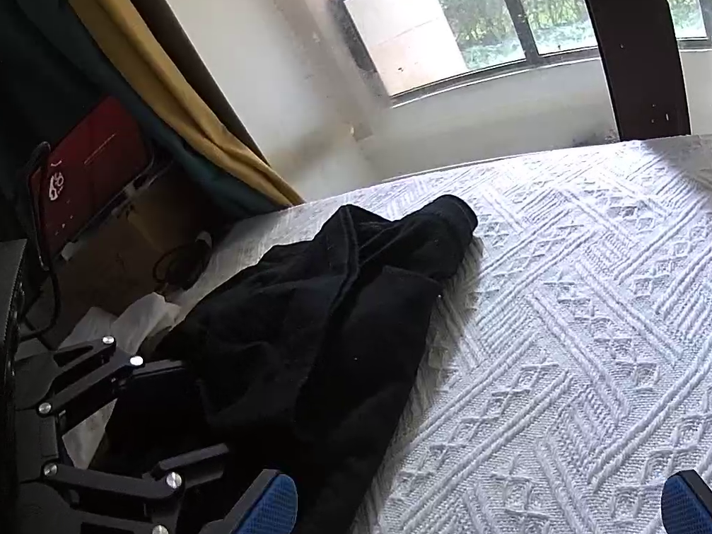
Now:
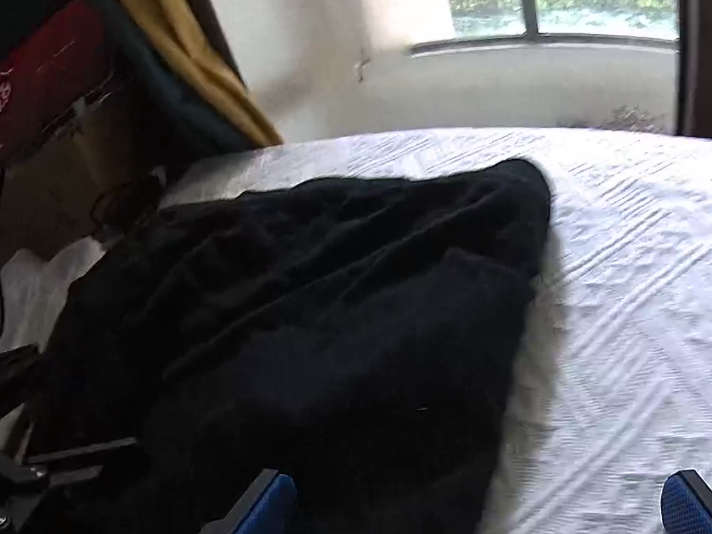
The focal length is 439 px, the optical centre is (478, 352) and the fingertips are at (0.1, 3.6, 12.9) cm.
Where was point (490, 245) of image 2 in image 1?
[408, 261]
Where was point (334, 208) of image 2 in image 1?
[325, 250]
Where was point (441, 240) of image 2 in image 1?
[381, 261]
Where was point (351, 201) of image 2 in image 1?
[337, 243]
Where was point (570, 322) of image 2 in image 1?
[477, 303]
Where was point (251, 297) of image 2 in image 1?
[264, 324]
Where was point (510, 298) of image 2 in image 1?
[424, 294]
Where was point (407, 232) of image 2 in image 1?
[363, 260]
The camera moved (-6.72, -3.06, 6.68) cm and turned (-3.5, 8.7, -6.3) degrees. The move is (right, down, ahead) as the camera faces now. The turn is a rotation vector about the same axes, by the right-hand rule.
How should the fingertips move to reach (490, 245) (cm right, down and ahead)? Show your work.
Same point in image 1: (408, 261)
Lens distortion: small
Without the rotation = (408, 261) rotated by (3.5, -8.7, 6.3) degrees = (349, 218)
Disparity in x = 349 − 490 = -141 px
Pixels from centre = 349 − 478 = -129 px
Depth = (focal length × move right − pixels from centre × move ahead) / disparity = (439 × (-6.72) − (-129) × 6.68) / (-141) = (-2950.08 − (-861.72)) / (-141) = -2088.36 / (-141) = 14.8 cm
Right of the camera = (x − centre x) × depth / focal length = (490 − 478) × 14.8 / 439 = 0.4 cm
Down from the camera = (y − centre y) × depth / focal length = (245 − 352) × 14.8 / 439 = -3.6 cm
From the fingertips = (right, down, depth) − fingertips = (0.4, -3.6, 14.8) − (0.1, 3.6, 12.9) = (0.3, -7.2, 1.9) cm
Between the fingers? no
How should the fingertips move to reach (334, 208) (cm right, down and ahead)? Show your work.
Same point in image 1: (325, 250)
Lens distortion: significant, but it mostly cancels in the depth
Without the rotation = (325, 250) rotated by (3.5, -8.7, 6.3) degrees = (257, 192)
Disparity in x = 257 − 334 = -77 px
Pixels from centre = 257 − 478 = -221 px
Depth = (focal length × move right − pixels from centre × move ahead) / disparity = (439 × (-6.72) − (-221) × 6.68) / (-77) = (-2950.08 − (-1476.28)) / (-77) = -1473.8 / (-77) = 19.1 cm
Right of the camera ≈ -6.8 cm
Down from the camera ≈ -6.8 cm
From the fingertips = (right, down, depth) − fingertips = (-6.8, -6.8, 19.1) − (0.1, 3.6, 12.9) = (-6.9, -10.4, 6.2) cm
Between the fingers? no
